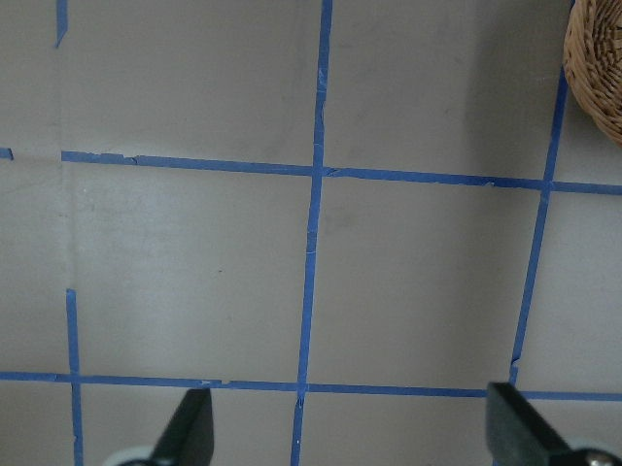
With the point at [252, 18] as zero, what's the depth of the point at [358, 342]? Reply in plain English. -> The point at [358, 342] sits 76mm further back.
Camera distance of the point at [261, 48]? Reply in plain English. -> Looks like 425mm.
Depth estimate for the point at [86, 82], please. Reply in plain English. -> The camera is 426mm from the point at [86, 82].
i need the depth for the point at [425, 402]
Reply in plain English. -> 514mm from the camera.
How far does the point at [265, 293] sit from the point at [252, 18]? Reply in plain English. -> I'd say 270mm.
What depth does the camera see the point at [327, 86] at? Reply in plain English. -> 435mm from the camera.
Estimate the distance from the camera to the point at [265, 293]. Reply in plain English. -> The point at [265, 293] sits about 478mm away.
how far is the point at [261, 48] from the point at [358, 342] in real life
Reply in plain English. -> Best guess: 317mm.
